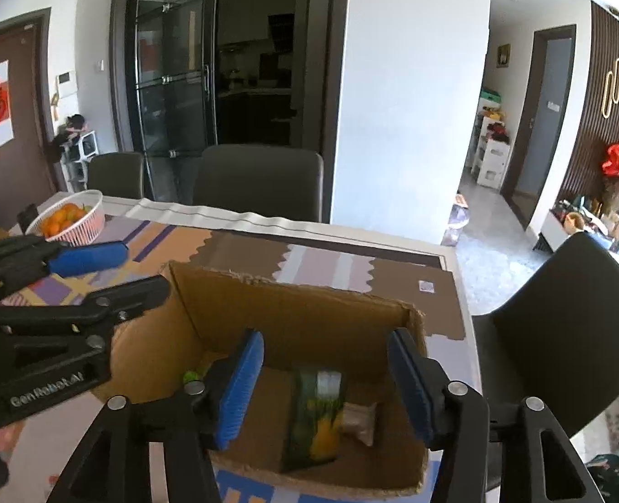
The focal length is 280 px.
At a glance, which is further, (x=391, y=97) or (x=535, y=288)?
(x=391, y=97)

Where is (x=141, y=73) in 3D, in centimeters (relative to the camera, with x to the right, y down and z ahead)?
(-114.1, -118.3, 133.9)

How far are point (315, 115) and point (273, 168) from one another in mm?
798

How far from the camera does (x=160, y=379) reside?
9.22 inches

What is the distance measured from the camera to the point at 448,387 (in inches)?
2.82

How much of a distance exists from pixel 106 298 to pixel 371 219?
1.37 meters

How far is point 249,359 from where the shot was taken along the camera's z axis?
0.323 ft

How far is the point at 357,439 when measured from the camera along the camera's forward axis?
0.24m

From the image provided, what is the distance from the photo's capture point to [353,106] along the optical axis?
3.582 feet

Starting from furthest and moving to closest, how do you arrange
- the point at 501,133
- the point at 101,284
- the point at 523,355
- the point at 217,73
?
the point at 501,133
the point at 217,73
the point at 523,355
the point at 101,284

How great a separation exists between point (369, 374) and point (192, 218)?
0.51 m

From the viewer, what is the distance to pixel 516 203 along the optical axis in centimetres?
254.5

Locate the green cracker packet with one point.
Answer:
(317,418)

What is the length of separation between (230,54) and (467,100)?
3296 millimetres

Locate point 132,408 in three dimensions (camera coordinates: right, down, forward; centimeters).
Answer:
(-5.5, 4.7, 6.4)

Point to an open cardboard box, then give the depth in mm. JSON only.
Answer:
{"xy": [303, 309], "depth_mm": 236}

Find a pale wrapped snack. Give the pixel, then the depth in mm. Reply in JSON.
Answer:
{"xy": [360, 418], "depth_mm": 243}

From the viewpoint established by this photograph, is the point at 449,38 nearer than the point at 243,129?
Yes

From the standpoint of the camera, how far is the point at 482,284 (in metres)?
1.53

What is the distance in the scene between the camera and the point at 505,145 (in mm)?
2493
